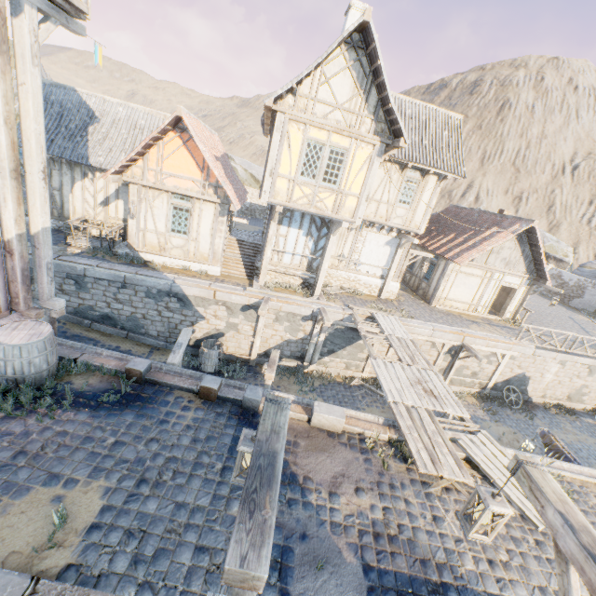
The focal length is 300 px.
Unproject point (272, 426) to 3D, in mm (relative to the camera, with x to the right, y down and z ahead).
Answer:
(-232, 1161, 2701)

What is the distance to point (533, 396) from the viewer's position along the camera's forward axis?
1702 cm

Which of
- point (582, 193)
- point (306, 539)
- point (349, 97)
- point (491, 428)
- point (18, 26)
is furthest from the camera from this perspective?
point (582, 193)

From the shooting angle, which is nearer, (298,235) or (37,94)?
(37,94)

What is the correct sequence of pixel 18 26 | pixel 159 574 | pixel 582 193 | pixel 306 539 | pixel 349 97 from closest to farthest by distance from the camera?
pixel 159 574, pixel 306 539, pixel 18 26, pixel 349 97, pixel 582 193

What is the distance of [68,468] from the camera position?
4785mm

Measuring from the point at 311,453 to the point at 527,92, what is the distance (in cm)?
9670

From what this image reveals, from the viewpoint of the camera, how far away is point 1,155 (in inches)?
211

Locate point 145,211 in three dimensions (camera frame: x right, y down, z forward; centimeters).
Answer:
(-656, -371, 1284)

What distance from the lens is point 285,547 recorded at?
4516mm

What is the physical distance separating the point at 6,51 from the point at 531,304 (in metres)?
33.5

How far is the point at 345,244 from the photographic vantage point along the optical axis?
16172 millimetres

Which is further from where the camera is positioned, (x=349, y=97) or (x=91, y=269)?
(x=91, y=269)

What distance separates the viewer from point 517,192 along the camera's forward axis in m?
55.7

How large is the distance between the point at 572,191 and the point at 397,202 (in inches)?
2408

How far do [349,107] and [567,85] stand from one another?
95516 millimetres

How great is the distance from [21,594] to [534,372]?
20629 millimetres

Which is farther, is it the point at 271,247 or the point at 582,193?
the point at 582,193

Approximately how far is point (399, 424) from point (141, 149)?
12471mm

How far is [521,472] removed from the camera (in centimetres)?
302

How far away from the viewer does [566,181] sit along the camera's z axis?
55719 millimetres

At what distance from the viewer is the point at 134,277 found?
11867 mm

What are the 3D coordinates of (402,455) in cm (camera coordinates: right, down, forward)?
(236, 356, 673)
